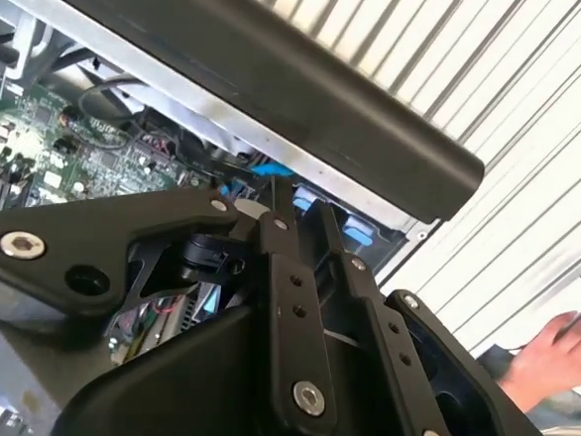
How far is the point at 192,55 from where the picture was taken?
6.08 inches

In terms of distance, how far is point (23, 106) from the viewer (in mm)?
313

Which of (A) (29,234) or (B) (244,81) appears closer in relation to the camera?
(A) (29,234)

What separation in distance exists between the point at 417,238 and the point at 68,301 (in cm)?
16.6

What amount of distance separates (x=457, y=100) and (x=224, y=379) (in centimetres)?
31.7

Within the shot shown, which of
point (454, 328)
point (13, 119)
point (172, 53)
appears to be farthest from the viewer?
point (454, 328)

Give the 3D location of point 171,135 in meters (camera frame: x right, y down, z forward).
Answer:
(-0.097, -0.067, 0.318)

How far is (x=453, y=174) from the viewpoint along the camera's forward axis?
18.1cm

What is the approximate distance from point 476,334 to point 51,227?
1.604ft

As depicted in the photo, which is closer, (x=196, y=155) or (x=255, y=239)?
(x=255, y=239)

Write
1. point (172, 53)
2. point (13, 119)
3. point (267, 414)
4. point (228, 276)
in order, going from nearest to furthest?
point (267, 414) → point (228, 276) → point (172, 53) → point (13, 119)

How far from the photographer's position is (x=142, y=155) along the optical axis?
0.331m

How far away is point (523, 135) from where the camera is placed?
33.5 centimetres

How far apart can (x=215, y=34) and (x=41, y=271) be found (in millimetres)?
119

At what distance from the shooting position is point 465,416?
92 mm

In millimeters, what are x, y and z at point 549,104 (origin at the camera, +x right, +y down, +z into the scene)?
(212, -93, 322)

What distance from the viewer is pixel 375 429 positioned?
0.240ft

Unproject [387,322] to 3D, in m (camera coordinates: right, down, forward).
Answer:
(0.023, 0.025, 0.095)

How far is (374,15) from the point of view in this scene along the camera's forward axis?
28.5 cm

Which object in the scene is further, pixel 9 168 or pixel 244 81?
pixel 9 168

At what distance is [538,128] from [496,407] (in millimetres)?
317

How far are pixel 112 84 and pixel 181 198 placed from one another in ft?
0.524

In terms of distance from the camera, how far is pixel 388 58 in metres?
0.302
